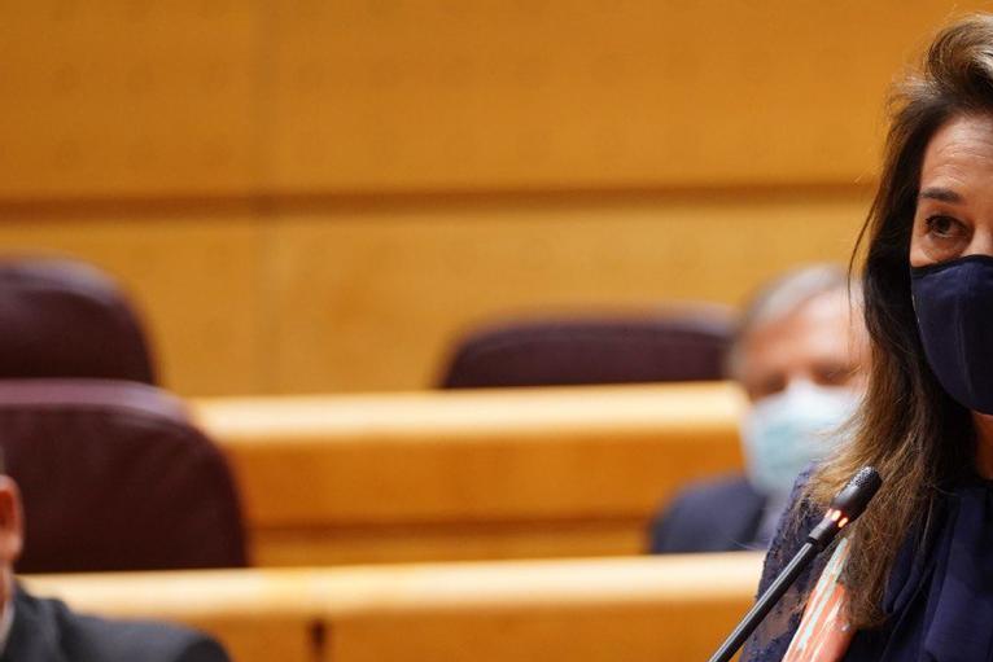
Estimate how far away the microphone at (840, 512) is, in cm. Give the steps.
Edge pixels: (875, 469), (816, 544)
Physical size across the line of sight: about 6.7 cm
Size in pixels = sqrt((875 - 816)^2 + (544 - 469)^2) = 95 px
Focal length: about 12120 px
Distance from the camera = focal length * physical size / size in pixels = 12120 * 6.7 / 95 = 854.8 cm
